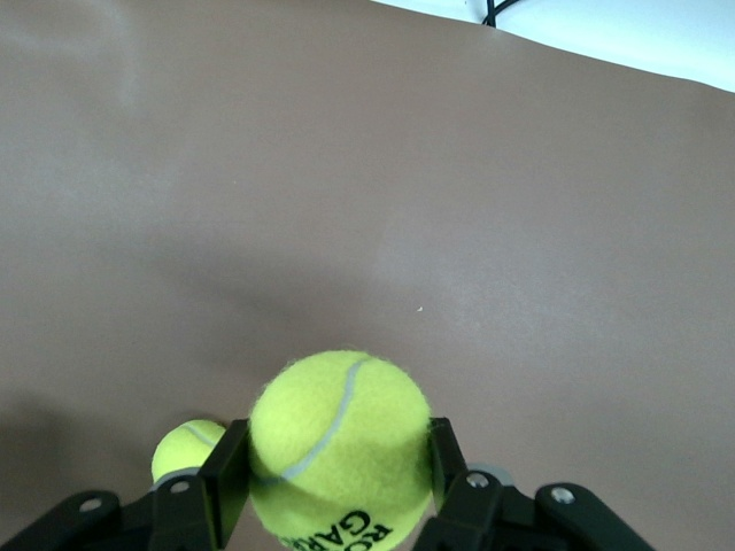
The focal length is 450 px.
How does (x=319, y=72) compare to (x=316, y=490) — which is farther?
(x=319, y=72)

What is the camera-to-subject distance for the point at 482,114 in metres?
0.404

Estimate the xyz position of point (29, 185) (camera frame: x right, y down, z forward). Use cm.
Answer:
(-33.4, -9.0, 43.1)

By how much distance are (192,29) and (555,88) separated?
34.7 centimetres

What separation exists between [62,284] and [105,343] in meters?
0.072

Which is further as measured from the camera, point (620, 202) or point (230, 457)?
point (620, 202)

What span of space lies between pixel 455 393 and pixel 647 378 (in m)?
0.168

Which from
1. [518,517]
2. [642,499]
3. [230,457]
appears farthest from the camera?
[642,499]

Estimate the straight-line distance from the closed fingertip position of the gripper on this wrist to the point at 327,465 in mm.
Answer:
41

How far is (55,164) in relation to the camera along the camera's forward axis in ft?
1.409

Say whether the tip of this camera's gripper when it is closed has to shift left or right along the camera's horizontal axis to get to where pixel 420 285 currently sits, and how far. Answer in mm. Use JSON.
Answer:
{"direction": "right", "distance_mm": 57}

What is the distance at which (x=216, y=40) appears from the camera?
0.423 meters

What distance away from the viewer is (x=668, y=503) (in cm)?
38.3

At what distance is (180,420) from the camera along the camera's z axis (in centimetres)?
41.4

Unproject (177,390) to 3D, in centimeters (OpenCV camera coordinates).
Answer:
(-18.1, 10.7, 41.5)

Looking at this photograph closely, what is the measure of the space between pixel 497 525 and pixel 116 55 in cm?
50.8

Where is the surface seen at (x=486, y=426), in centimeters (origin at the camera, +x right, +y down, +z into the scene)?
(10.4, 13.3, 39.6)

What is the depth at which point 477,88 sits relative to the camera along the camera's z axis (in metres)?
0.405

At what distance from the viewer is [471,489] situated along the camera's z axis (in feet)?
0.358

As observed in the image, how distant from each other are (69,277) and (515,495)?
0.456 metres

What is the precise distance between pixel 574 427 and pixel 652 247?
0.570 ft

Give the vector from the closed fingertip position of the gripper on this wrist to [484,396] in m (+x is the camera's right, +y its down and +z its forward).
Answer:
(0.113, 0.047, 0.233)

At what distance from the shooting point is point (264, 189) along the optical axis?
1.361 feet

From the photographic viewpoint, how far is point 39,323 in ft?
1.399

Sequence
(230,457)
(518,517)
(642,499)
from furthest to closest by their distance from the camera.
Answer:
(642,499) → (230,457) → (518,517)

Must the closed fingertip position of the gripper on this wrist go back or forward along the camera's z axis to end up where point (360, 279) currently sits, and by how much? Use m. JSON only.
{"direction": "forward", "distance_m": 0.243}
